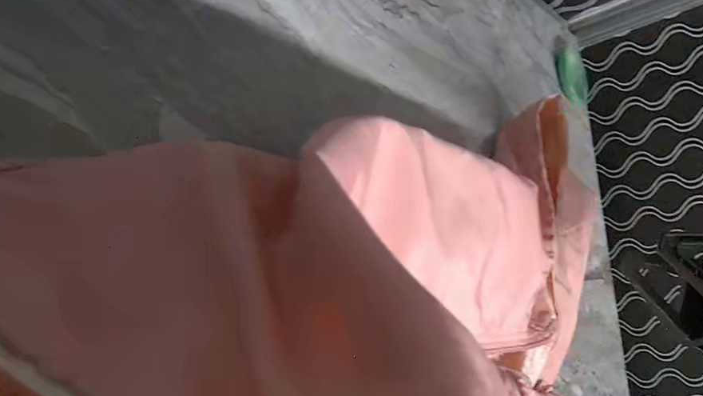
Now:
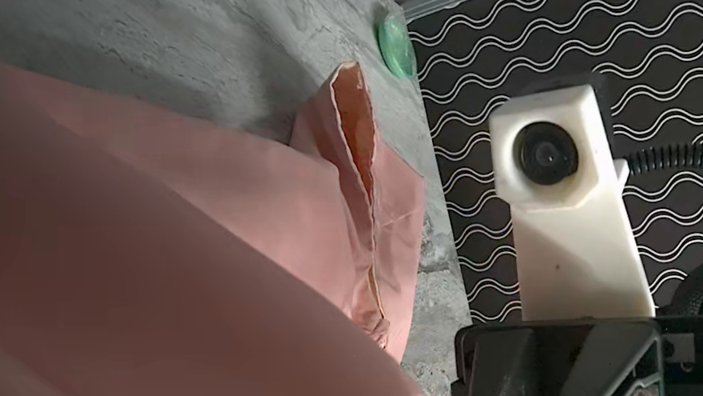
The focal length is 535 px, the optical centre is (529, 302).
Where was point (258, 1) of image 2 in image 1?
[474, 41]
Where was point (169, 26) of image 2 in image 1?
[420, 67]
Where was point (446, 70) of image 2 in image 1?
[612, 93]
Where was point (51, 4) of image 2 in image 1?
[355, 55]
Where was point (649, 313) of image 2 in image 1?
moved
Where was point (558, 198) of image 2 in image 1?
moved
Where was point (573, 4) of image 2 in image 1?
out of view
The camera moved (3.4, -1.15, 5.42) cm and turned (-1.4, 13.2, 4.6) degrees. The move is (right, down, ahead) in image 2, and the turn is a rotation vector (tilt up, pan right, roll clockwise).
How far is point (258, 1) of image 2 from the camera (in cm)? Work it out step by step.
Same point in image 1: (474, 41)
Lens distortion: small, but non-square pixels can throw off triangulation
Depth ≈ 45.0 cm
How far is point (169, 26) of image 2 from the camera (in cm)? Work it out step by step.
Same point in image 1: (420, 67)
Lens distortion: small, but non-square pixels can throw off triangulation
Depth ≈ 35.5 cm
